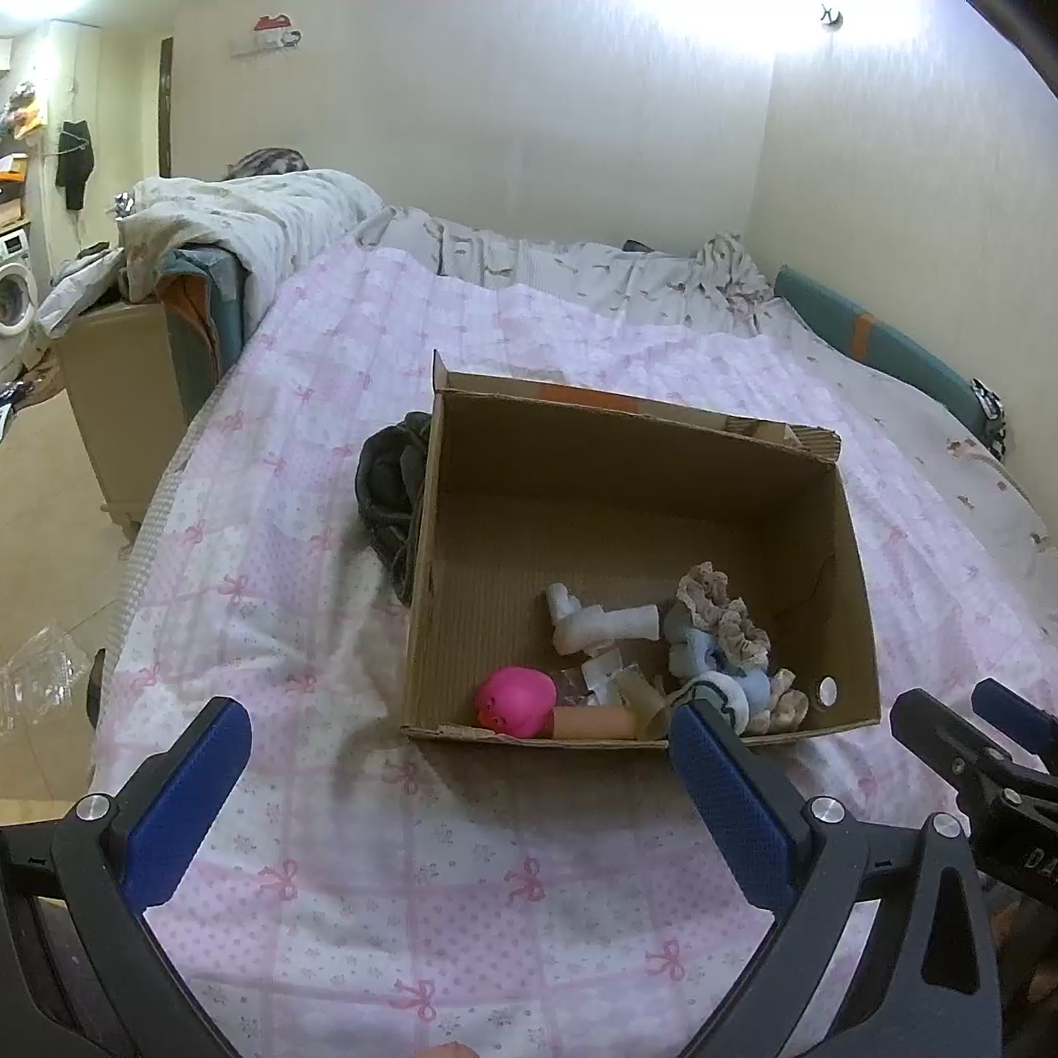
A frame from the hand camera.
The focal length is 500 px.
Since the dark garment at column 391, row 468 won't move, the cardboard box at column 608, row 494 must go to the left in the image to meet it.
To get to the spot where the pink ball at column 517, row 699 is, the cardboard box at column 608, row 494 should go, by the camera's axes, 0.074m to the left, 0.121m down and 0.080m back.
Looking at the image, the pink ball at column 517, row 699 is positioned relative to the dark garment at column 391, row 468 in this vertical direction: down.
